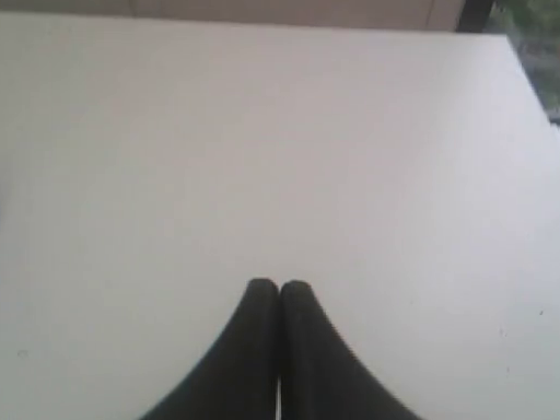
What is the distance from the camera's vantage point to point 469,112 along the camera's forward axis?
1.791 ft

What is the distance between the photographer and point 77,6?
728mm

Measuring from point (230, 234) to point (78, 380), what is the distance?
0.485ft

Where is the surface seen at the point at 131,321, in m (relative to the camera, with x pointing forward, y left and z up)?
(0.380, 0.103, -0.077)

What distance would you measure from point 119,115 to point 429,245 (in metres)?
0.316

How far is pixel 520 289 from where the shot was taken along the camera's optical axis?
0.407 m

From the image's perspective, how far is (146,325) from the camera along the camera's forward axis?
1.243 ft

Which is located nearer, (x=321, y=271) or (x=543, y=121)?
(x=321, y=271)

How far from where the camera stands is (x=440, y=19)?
0.769 metres

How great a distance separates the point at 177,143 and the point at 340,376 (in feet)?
1.453

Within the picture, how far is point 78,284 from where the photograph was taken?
39.8 cm

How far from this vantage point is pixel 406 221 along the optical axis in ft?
1.466

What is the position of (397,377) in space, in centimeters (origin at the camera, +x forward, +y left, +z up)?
(36.0, -7.6, -10.9)

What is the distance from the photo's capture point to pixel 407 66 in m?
0.598

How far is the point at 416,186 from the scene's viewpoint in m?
0.474

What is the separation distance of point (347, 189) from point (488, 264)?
127 millimetres

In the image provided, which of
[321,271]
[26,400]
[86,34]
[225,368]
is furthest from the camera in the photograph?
[86,34]

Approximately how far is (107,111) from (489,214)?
0.368m

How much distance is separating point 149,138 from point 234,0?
0.317 m

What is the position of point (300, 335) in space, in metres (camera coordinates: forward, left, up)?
(0.093, -0.003, -0.021)

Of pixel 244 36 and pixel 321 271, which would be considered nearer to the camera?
pixel 321 271

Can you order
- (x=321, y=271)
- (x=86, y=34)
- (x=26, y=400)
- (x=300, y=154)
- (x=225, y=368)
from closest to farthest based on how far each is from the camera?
(x=225, y=368)
(x=26, y=400)
(x=321, y=271)
(x=300, y=154)
(x=86, y=34)

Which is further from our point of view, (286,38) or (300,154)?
(286,38)
